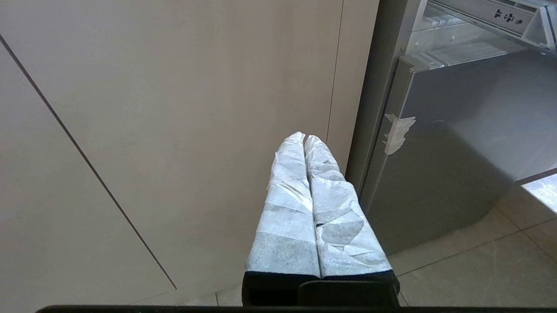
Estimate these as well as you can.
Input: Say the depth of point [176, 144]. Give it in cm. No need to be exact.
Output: That's 57 cm.
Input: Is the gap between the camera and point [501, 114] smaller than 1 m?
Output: Yes.
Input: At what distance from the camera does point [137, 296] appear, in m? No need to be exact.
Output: Point [137, 296] sits about 0.93 m away.
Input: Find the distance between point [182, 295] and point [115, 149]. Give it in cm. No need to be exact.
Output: Approximately 70 cm.
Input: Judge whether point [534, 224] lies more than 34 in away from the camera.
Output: Yes.
